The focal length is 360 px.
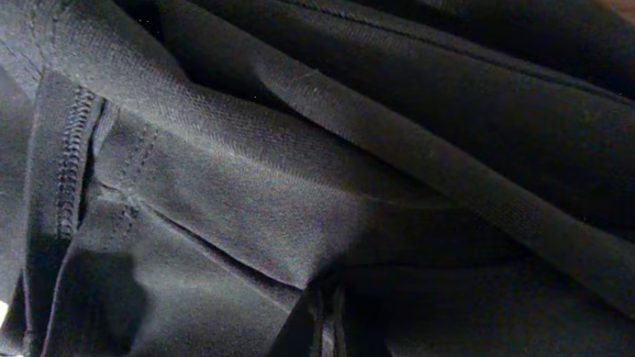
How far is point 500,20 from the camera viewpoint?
0.07 meters

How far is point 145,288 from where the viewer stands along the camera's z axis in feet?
0.37

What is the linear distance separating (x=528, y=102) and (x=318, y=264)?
0.06 metres

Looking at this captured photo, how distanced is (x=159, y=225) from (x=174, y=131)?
1.21 inches

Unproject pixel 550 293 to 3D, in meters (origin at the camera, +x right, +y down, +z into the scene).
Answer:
(0.054, 0.027, 0.079)

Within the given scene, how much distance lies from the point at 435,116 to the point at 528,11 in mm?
27

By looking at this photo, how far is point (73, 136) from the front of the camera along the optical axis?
98 mm

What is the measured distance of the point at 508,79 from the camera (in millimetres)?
74

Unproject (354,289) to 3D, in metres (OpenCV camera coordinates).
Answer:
(0.009, 0.028, 0.090)

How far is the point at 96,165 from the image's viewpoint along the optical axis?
0.331 feet

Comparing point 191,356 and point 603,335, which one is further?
point 191,356

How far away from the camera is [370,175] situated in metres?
0.08

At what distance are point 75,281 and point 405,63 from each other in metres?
0.12

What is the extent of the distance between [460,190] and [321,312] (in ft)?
0.13

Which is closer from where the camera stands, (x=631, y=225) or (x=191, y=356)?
(x=631, y=225)

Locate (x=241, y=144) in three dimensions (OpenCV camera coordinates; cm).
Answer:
(-1.8, -0.8, 8.3)

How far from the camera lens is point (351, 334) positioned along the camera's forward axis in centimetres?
6.6

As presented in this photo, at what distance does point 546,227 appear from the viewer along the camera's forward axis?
74 mm

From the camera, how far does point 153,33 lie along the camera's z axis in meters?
0.09

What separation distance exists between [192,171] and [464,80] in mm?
70

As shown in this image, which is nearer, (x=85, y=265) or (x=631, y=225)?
(x=631, y=225)
